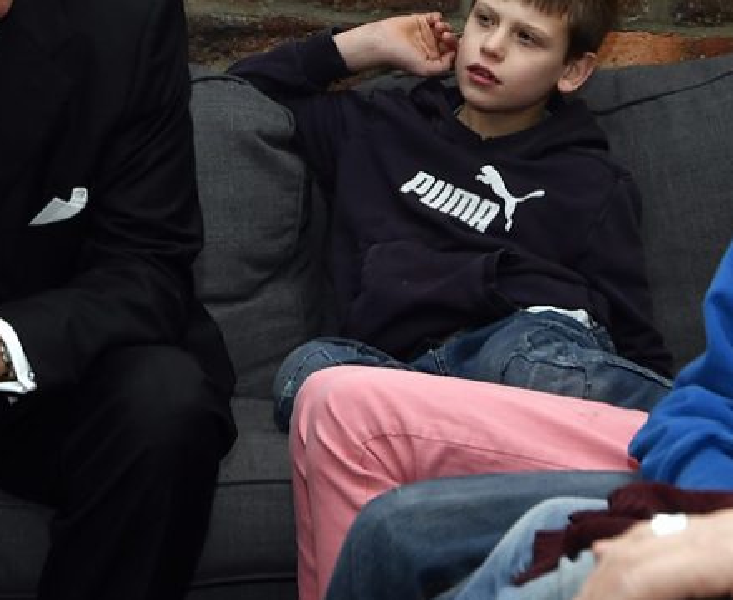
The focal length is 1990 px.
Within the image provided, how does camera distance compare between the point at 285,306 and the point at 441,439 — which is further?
the point at 285,306

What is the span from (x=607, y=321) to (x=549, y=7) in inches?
16.5

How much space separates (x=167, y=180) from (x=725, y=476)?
2.71 ft

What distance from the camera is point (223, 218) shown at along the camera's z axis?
2.63 m

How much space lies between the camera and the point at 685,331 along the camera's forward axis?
253 cm

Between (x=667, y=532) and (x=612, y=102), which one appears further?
(x=612, y=102)

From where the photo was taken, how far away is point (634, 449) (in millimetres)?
1852

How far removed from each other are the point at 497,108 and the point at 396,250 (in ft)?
0.80

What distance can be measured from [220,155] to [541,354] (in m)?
0.61

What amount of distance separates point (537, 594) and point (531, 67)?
135cm

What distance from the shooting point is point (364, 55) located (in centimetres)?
273

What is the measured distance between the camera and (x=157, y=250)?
2246 mm

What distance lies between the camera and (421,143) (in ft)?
8.42

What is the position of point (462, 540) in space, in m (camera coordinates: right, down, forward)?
(0.08, 0.20, 1.64)

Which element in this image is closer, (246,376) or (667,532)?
(667,532)

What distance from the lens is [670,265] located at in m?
2.55

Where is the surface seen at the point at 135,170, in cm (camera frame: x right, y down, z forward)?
(-26, -15, 227)

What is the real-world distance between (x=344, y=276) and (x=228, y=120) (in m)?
0.29

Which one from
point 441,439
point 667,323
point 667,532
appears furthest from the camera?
point 667,323

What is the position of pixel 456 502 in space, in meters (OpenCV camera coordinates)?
(0.08, 0.17, 1.67)

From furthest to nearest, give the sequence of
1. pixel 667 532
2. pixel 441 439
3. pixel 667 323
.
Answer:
pixel 667 323, pixel 441 439, pixel 667 532

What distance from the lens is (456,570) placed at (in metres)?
1.64

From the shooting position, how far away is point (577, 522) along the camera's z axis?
139cm
